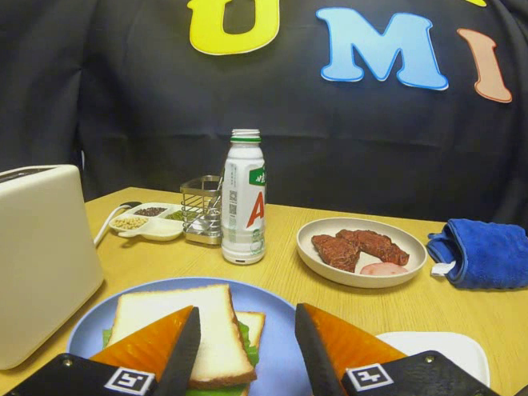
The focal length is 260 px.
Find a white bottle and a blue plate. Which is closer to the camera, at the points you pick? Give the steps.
White bottle: pixel (243, 202), depth: about 34.1 cm
Blue plate: pixel (284, 373), depth: about 17.4 cm
Depths: 17.4 < 34.1
Closer to the camera: blue plate
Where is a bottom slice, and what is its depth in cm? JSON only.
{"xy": [253, 329], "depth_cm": 21.6}
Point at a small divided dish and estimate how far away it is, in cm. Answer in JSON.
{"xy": [149, 222], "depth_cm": 47.3}
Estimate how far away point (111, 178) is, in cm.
85.4
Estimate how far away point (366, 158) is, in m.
0.62
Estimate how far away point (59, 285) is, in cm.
19.9
